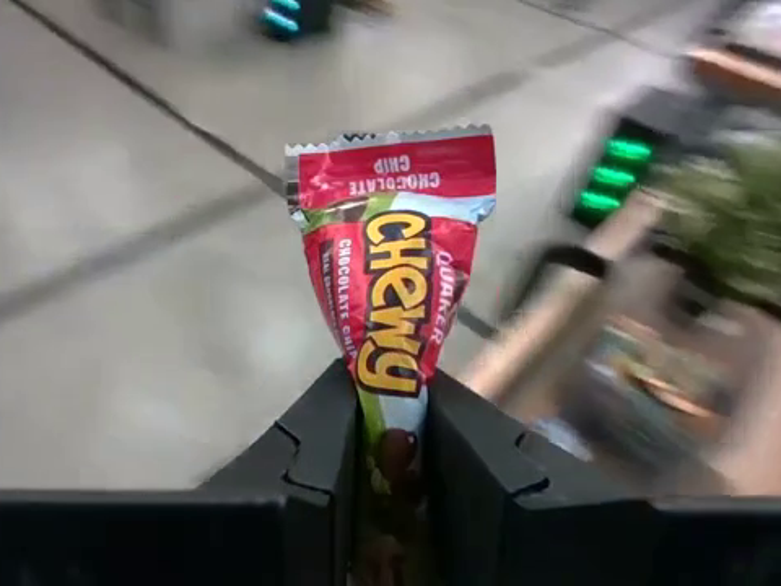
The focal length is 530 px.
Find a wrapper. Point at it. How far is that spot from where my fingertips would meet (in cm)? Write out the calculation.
Where the fingertips would meet: at (393, 390), depth ~ 11.0 cm
Wrapper: at (389, 192), depth ~ 9.9 cm
Ahead = object depth - fingertip depth = 9.9 - 11.0 = -1.1 cm
Right of the fingertips ~ -0.2 cm
Down from the fingertips ~ -3.9 cm
Straight-line distance = sqrt(ahead**2 + right**2 + down**2) = sqrt((-1.1)**2 + (-0.2)**2 + (-3.9)**2) = 4.1 cm
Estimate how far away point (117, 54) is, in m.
2.907
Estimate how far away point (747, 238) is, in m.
0.497
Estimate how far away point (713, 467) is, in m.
0.483
